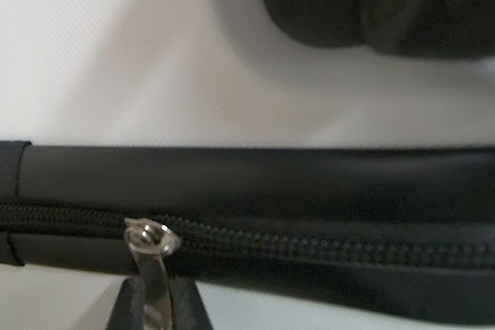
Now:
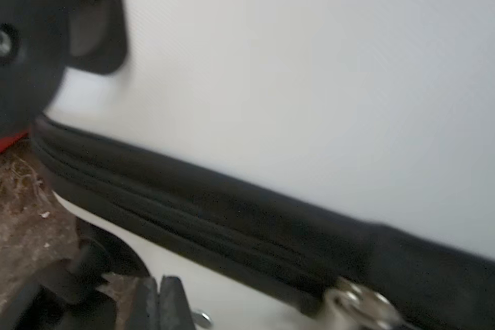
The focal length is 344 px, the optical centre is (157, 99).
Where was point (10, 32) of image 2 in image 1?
moved
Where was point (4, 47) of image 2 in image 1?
moved
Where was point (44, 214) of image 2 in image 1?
out of view
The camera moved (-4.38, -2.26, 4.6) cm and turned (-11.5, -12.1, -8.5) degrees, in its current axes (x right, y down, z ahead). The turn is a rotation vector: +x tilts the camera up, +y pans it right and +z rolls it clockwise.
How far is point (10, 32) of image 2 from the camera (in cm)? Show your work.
In image 1: it moved, so can't triangulate
Depth: about 10.3 cm
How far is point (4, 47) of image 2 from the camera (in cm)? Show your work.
In image 1: it moved, so can't triangulate
Depth: about 10.2 cm
